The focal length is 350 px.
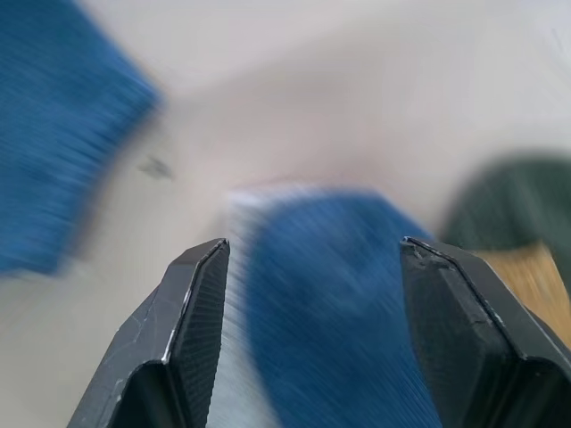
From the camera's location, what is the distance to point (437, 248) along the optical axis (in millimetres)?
84

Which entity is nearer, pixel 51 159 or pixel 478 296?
pixel 478 296

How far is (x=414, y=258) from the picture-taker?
9.1 cm

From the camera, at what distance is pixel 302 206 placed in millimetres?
123

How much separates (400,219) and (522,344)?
0.243 ft

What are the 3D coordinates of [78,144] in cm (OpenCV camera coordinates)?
(-6.9, -2.4, 11.8)

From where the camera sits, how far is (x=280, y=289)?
0.376ft

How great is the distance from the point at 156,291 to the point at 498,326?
0.065 meters

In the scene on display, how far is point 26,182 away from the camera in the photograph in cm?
11.2

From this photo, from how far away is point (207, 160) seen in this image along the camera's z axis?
0.446 feet

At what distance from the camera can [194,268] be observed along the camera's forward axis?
7.5 centimetres

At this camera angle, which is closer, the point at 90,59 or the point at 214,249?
the point at 214,249

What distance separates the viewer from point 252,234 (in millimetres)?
122

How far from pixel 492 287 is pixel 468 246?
80mm

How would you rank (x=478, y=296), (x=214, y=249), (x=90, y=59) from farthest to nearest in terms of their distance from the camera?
(x=90, y=59) → (x=214, y=249) → (x=478, y=296)

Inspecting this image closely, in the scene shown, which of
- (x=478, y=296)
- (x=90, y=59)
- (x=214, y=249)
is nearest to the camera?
(x=478, y=296)

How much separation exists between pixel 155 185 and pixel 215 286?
0.061m

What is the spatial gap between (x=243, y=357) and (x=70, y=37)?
125mm

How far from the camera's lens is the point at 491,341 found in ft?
0.198

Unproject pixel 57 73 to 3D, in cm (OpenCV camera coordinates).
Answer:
(-7.8, -4.9, 12.1)

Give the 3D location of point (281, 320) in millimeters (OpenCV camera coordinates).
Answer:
(0, 34, 113)

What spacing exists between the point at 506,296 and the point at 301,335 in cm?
6.3
